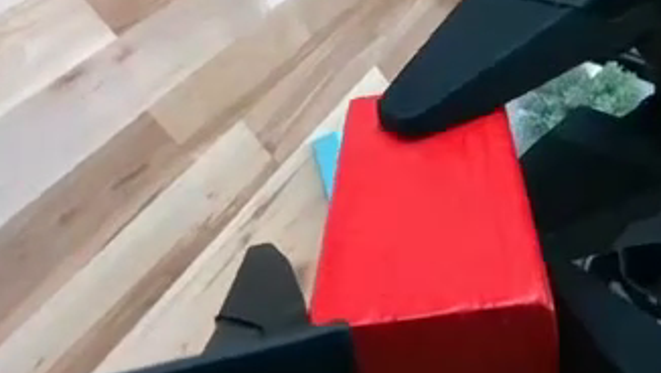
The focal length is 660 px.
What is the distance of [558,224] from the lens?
0.133m

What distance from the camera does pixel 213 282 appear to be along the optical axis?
0.439 metres

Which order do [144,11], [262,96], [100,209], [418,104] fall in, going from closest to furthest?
[418,104] < [100,209] < [144,11] < [262,96]

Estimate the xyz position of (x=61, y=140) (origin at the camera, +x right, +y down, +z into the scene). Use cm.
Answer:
(-15.1, -2.6, 40.2)

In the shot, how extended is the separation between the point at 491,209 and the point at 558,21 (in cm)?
4.3

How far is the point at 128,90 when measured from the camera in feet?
1.419

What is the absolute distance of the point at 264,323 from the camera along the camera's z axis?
0.251 feet

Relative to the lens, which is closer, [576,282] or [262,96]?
[576,282]

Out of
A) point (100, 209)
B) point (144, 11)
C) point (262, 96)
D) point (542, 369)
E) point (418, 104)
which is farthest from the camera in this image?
point (262, 96)

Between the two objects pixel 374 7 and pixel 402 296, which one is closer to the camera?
pixel 402 296

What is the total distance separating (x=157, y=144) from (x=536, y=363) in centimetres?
38.7

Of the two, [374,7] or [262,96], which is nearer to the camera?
[262,96]

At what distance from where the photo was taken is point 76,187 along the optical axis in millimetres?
401

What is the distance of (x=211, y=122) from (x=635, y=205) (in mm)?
361

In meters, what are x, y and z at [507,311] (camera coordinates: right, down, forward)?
(0.021, 0.014, 0.074)

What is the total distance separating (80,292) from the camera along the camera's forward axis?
389 millimetres

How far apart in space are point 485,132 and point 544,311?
4.4 centimetres

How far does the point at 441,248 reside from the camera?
8.4 centimetres

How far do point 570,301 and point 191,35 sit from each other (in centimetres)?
42.6

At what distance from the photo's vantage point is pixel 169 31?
1.508 ft

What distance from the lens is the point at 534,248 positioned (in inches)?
3.21

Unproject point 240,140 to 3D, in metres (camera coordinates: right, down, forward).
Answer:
(-0.060, -0.032, 0.473)

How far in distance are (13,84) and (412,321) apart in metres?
0.373
